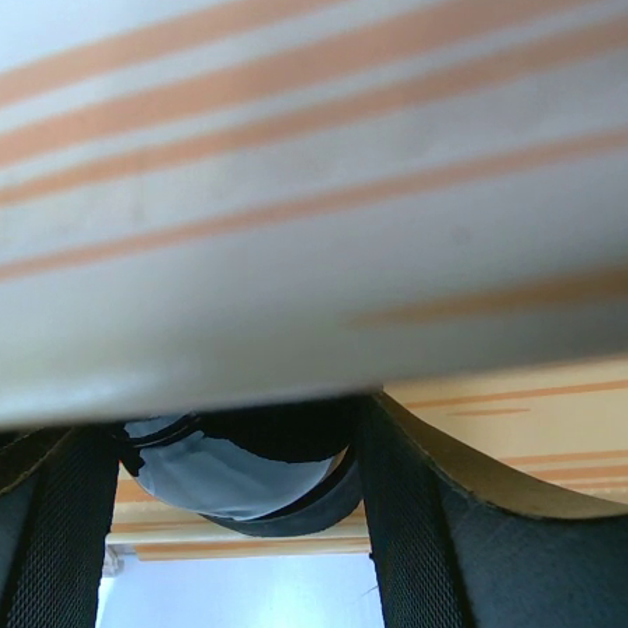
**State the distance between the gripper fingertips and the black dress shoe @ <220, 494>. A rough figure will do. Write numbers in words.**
Three centimetres

